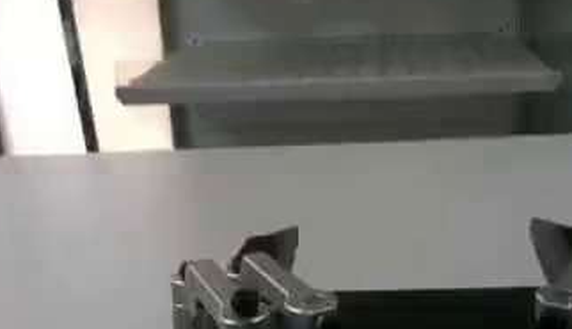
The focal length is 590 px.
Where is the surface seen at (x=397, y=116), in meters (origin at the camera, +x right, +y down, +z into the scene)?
(0.293, -0.126, 1.530)

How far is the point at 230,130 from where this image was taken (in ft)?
5.36

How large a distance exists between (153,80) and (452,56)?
0.65 meters

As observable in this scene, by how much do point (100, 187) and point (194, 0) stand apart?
1024mm

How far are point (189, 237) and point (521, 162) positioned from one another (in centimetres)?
32.7

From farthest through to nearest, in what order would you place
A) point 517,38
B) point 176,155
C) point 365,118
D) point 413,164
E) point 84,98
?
point 365,118 > point 517,38 > point 84,98 > point 176,155 > point 413,164

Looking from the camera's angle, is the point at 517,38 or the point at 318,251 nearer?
the point at 318,251

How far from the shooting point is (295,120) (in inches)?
62.43

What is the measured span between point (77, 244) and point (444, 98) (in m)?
1.15

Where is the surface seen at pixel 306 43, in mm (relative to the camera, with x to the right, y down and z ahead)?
(54, -309, 1507)

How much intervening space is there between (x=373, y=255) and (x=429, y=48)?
39.54 inches

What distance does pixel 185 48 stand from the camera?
1.55m

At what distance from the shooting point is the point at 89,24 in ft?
6.06

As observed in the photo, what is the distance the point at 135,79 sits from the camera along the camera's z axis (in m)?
1.34

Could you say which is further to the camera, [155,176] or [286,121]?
[286,121]

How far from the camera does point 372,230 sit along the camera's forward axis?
0.48 m

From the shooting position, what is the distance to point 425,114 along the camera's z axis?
59.72 inches

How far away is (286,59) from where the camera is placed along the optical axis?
4.509 feet

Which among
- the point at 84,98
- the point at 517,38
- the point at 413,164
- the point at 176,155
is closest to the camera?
the point at 413,164

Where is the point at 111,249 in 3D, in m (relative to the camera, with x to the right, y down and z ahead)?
(-0.134, 0.066, 0.507)

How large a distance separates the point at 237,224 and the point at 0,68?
1720 mm

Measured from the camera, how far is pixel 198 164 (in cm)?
65.9
